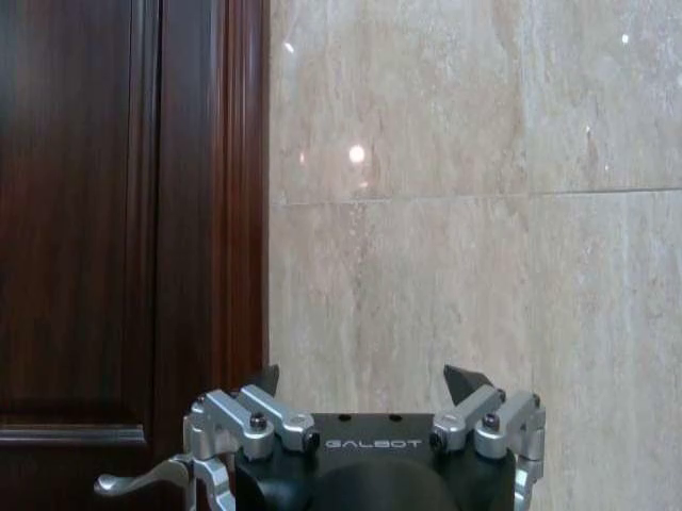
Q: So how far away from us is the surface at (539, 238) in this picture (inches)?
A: 12.4 in
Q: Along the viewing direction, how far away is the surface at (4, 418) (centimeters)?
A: 46.7 cm
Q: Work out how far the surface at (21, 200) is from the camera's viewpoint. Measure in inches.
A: 18.8 in
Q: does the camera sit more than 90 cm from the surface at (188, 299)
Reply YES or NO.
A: NO
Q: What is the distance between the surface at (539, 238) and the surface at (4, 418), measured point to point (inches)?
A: 27.0 in
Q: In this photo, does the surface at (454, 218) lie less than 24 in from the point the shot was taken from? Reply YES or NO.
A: YES
